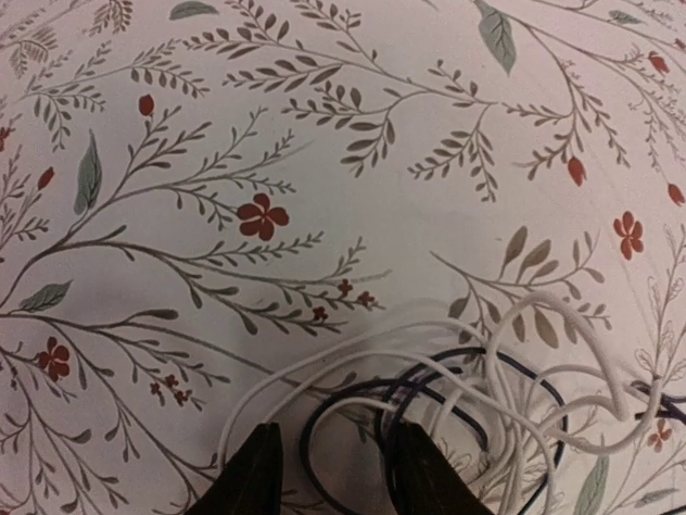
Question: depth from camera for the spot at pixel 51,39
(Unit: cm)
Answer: Roughly 12 centimeters.

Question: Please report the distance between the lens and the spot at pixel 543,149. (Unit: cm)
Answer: Roughly 11 centimeters.

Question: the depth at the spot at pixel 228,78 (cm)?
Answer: Roughly 11 centimeters.

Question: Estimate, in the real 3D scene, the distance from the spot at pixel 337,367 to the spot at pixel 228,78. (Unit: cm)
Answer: Roughly 10 centimeters.

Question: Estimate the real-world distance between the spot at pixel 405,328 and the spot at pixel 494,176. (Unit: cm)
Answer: Roughly 6 centimeters.

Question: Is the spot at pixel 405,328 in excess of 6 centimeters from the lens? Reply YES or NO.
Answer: YES.

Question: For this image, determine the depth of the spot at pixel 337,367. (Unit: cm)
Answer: Roughly 10 centimeters.

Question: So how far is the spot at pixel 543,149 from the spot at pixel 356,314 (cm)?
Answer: Roughly 8 centimeters.

